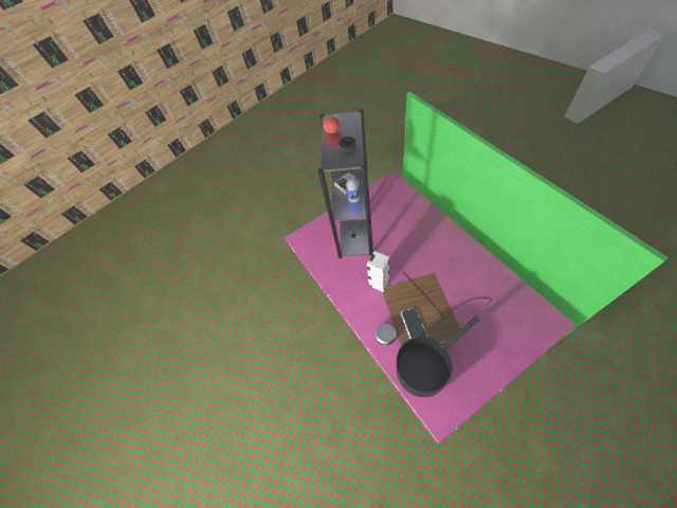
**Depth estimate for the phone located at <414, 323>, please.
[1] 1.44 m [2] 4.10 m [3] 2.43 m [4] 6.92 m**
1

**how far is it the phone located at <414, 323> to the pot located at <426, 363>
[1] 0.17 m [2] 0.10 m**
1

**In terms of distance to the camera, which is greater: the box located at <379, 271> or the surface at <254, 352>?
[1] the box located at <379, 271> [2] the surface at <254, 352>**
2

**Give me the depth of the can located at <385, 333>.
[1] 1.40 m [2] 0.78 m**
1

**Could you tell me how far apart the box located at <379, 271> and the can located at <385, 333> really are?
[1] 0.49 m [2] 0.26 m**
2

